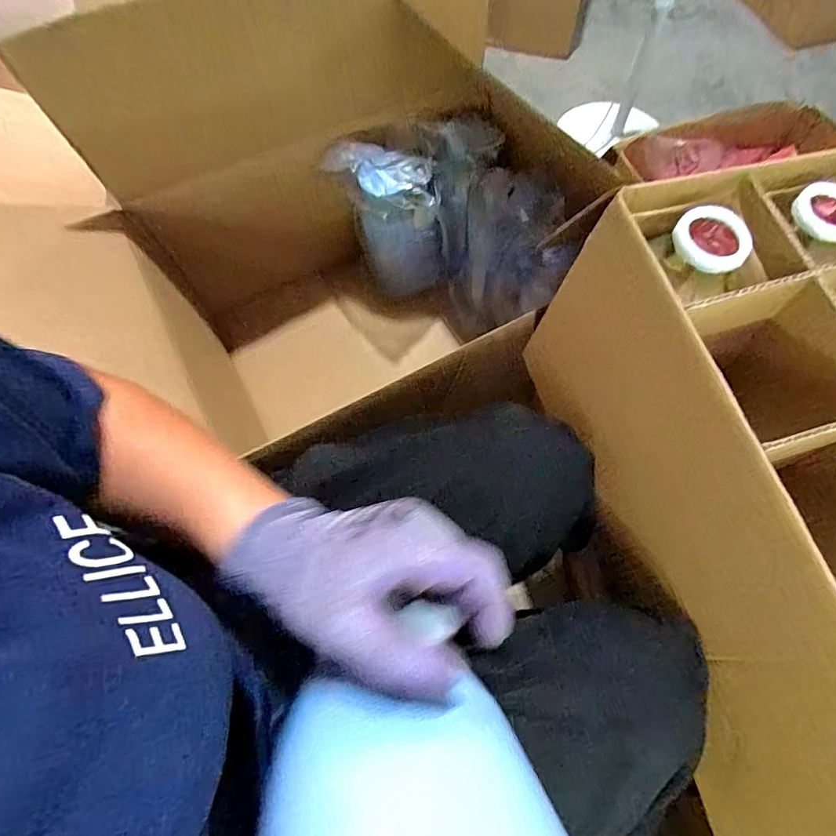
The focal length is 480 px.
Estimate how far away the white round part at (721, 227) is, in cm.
37.9
